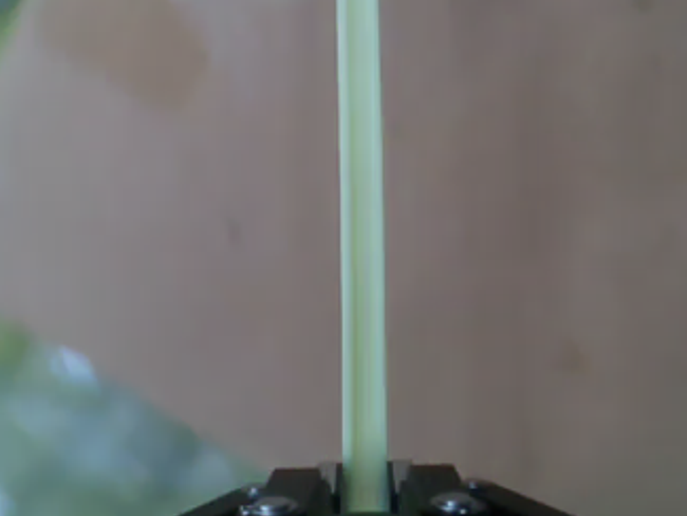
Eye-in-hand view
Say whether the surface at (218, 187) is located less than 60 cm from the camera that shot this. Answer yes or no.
yes
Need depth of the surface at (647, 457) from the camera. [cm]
~36.5 cm
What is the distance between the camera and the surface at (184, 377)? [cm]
~37.2 cm
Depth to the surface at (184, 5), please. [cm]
~32.9 cm
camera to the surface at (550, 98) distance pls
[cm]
~32.8 cm
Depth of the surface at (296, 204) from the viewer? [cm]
~34.7 cm
